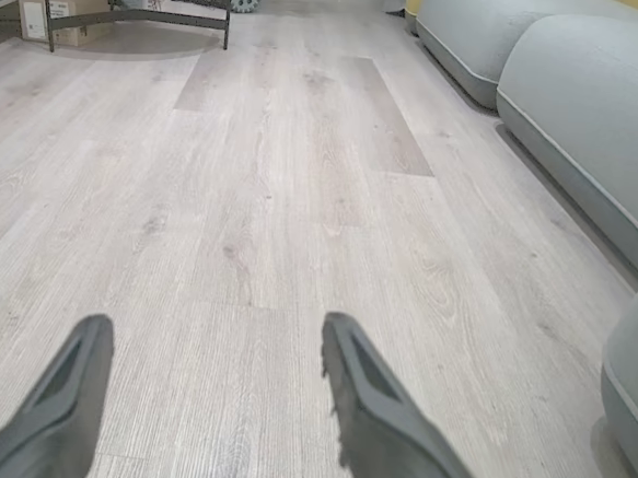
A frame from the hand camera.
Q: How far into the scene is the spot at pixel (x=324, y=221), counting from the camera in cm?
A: 117
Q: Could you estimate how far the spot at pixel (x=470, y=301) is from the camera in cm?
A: 101
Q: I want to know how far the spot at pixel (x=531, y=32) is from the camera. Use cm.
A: 171
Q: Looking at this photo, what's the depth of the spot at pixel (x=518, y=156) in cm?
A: 167
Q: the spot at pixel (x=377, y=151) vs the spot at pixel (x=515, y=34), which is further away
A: spot at pixel (x=515, y=34)
